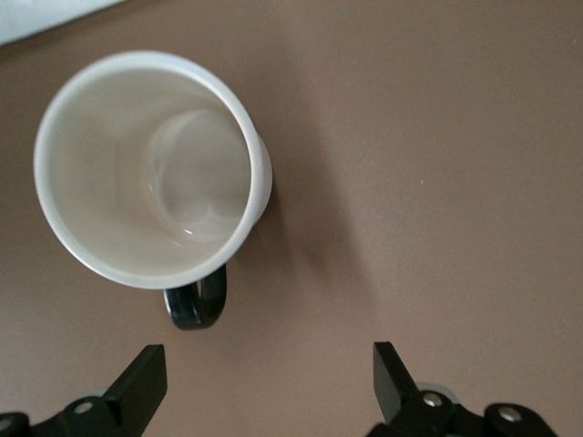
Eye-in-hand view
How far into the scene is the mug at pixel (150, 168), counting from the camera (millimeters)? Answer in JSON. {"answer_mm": 228}
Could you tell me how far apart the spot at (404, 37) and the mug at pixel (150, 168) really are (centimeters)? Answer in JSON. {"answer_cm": 17.9}
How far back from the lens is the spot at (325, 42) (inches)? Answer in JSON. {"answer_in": 8.5}
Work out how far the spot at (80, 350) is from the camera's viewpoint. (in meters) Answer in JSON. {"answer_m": 0.241}
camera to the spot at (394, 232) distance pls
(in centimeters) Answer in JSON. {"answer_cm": 22.6}
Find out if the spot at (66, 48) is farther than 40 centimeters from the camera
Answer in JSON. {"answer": false}
